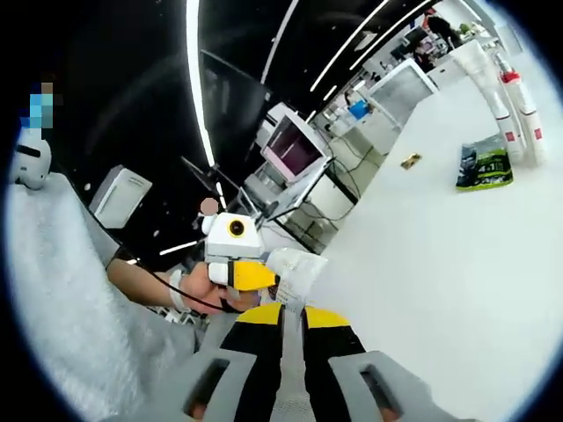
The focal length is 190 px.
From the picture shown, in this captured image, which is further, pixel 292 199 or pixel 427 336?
pixel 292 199

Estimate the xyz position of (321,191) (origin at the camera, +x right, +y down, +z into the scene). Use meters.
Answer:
(0.292, -0.300, 1.899)

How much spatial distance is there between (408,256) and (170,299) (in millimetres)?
401

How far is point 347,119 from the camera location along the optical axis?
267.5 cm

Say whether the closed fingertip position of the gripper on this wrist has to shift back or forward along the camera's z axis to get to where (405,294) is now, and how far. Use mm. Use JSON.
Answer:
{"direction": "forward", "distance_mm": 65}

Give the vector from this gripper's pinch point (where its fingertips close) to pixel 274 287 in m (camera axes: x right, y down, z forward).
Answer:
(-0.026, -0.002, 0.012)

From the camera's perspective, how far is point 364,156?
3397 mm

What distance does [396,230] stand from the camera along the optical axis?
0.298 metres

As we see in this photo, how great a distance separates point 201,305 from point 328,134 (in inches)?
154.30

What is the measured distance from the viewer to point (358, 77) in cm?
414.2

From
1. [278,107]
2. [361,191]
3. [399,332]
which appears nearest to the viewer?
[399,332]

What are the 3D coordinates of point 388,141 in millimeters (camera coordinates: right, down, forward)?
(1421, -1171, 2352)

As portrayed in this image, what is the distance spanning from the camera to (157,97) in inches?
55.13

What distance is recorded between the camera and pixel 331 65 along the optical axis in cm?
366.6

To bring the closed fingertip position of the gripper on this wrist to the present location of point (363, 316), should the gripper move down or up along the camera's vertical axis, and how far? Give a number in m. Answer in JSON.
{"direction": "down", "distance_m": 0.080}

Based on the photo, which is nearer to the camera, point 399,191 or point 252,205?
point 399,191

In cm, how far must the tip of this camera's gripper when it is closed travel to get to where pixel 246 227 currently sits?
15.7

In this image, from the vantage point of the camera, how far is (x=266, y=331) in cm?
7.4

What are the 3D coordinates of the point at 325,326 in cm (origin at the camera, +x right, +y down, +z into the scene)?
(1.6, 5.3, 8.0)

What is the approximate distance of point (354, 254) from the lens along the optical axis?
0.357 m

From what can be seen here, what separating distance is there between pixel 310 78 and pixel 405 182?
5.048m

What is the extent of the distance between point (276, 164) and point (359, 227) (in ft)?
1.984

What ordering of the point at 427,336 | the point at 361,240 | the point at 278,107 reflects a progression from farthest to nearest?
the point at 278,107 → the point at 361,240 → the point at 427,336

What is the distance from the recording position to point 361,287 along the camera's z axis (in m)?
0.271

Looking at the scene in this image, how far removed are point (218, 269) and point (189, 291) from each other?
0.119 metres

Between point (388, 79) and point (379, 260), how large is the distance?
3.499ft
